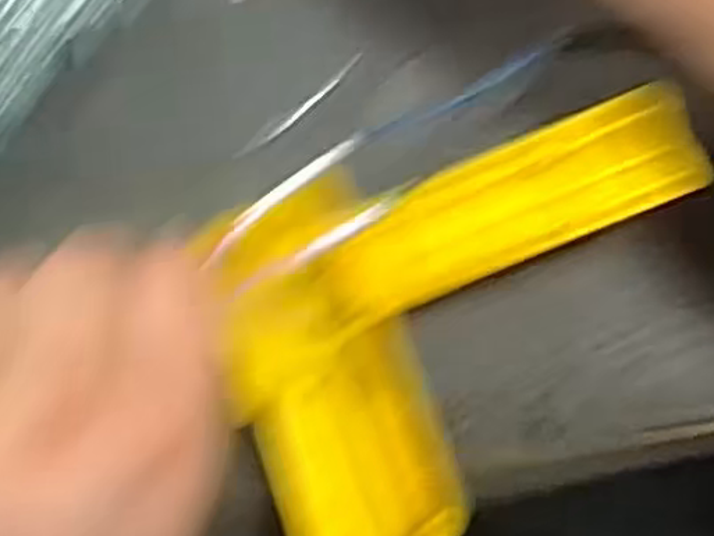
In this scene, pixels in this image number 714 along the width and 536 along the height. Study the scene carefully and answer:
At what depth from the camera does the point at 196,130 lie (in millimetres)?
324

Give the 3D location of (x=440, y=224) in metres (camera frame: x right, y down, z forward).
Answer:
(0.025, -0.013, 0.283)

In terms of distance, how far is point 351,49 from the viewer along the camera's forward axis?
1.050ft

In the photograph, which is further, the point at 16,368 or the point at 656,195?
the point at 656,195

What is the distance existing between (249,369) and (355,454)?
41 mm

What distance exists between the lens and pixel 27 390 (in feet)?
0.599

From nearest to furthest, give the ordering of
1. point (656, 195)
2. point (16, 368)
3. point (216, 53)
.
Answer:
point (16, 368) → point (656, 195) → point (216, 53)

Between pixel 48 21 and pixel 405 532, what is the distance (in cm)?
21.3

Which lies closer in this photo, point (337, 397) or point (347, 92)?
point (337, 397)

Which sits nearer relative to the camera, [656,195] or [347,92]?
[656,195]

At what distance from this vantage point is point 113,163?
0.326 metres

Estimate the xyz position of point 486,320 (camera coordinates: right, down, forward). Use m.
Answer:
(0.041, 0.017, 0.298)

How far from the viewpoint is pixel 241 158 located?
322mm

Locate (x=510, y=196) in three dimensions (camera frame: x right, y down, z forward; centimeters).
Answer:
(4.6, -2.1, 28.1)

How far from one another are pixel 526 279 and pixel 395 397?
0.185 feet

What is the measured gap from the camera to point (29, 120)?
0.327 metres

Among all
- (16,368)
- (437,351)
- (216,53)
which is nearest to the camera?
(16,368)

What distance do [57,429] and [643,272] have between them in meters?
0.194

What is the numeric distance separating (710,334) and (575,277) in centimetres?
4.5

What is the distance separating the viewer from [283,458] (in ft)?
0.923

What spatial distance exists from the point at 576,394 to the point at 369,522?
0.077m

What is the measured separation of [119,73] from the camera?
328mm

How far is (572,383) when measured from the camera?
299mm
